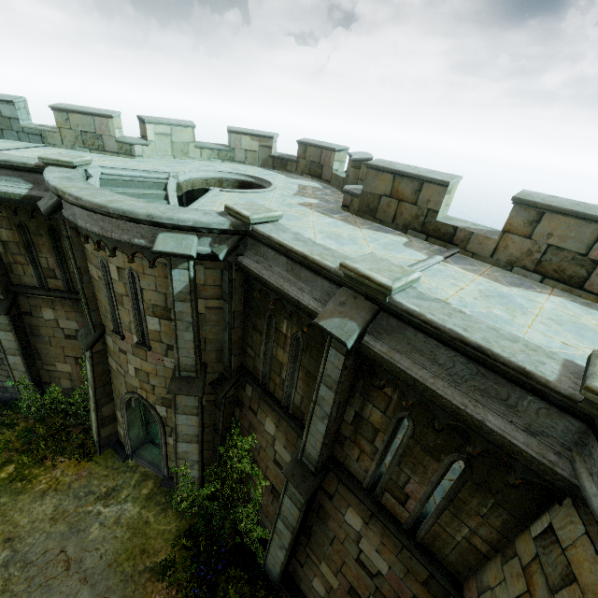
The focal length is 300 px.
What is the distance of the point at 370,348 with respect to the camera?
4.86 metres

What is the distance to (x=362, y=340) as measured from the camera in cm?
496

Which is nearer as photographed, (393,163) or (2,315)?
(393,163)

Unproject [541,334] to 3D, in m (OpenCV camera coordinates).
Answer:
(3.54, 0.52, 4.36)

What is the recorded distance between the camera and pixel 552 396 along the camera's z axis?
10.9 feet

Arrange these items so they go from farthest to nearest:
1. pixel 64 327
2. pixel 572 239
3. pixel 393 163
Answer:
pixel 64 327 > pixel 393 163 > pixel 572 239

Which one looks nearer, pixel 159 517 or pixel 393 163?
pixel 393 163

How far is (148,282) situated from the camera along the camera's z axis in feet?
25.2

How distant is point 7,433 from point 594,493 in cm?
1783

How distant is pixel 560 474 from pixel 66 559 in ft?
43.0

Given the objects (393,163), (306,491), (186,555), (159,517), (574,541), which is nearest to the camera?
(574,541)

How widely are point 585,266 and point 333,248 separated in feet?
15.5

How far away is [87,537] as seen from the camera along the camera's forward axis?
32.0ft

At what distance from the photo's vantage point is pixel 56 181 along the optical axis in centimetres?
737

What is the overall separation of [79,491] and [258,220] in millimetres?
12037

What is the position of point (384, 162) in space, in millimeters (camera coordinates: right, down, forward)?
(2330, -3730, 8148)

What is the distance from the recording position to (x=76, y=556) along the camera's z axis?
30.4ft

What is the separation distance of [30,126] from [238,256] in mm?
11477

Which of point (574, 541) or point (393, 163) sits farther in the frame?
point (393, 163)

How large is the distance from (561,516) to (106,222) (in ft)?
30.6

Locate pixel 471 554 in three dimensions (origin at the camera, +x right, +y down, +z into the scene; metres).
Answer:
(2.84, 4.21, 4.93)

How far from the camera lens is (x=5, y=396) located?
13312 mm

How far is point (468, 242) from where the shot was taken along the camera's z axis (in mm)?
6906
